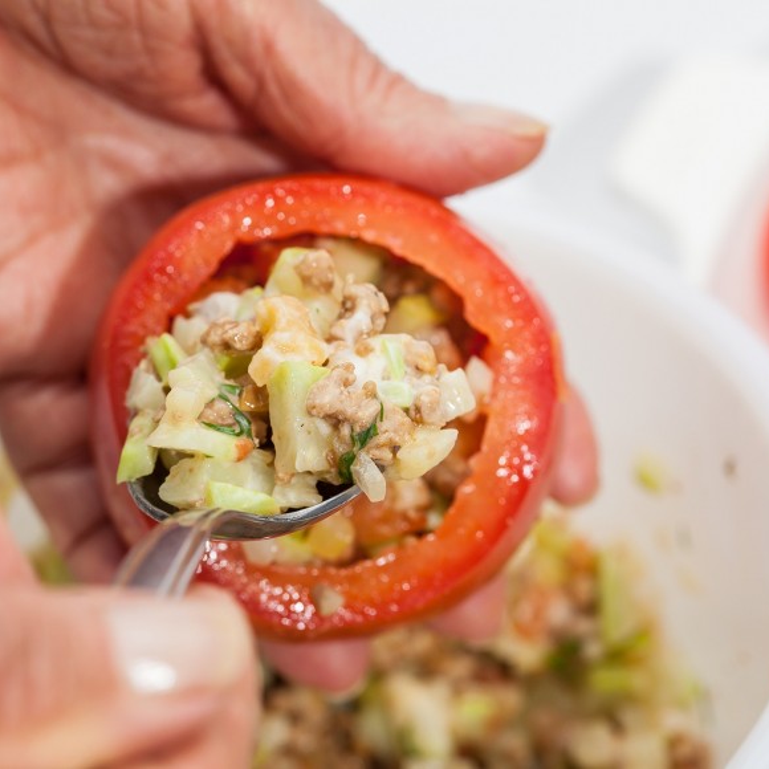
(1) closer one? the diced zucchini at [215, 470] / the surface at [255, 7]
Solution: the diced zucchini at [215, 470]
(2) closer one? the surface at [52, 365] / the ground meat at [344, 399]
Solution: the ground meat at [344, 399]
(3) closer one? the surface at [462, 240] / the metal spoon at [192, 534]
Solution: the metal spoon at [192, 534]
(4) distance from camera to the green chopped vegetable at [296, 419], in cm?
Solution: 30.1 centimetres
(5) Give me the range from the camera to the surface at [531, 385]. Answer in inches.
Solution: 13.0 inches
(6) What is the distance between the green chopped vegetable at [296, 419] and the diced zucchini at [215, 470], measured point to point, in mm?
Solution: 15 millimetres
